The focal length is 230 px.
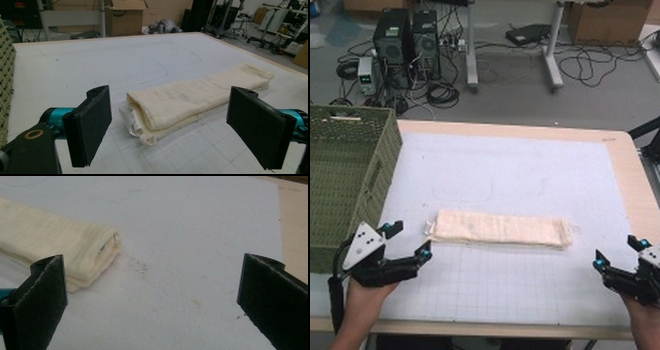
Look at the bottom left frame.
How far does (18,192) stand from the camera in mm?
296

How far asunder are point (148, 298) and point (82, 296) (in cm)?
5.6

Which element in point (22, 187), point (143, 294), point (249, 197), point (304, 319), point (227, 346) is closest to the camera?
point (304, 319)

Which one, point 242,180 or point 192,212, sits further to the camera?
point 242,180

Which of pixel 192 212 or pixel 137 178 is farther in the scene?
pixel 137 178

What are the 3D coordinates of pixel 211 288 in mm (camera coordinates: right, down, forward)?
(51, 23, 217)

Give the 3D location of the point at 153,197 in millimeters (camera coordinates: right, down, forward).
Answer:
(-1, -91, 326)

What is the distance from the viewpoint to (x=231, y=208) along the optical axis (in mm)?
329

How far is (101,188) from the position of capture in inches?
12.89

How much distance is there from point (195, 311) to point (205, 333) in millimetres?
20

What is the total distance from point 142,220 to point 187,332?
0.15m

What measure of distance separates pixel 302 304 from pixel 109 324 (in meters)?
0.13

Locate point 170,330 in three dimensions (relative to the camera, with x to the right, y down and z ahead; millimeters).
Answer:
(12, 51, 180)

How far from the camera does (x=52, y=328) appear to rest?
86 millimetres

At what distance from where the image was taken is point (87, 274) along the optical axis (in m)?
0.18

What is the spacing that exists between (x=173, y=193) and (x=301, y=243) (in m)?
0.17

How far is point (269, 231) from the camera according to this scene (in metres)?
0.30

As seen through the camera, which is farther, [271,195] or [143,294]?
[271,195]

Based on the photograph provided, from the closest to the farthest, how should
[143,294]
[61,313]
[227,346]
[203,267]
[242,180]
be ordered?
[61,313]
[227,346]
[143,294]
[203,267]
[242,180]

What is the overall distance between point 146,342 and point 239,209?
0.24m

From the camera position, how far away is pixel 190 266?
0.23 metres

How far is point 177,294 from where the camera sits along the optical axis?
20.6 centimetres

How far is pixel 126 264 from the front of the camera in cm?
22.4
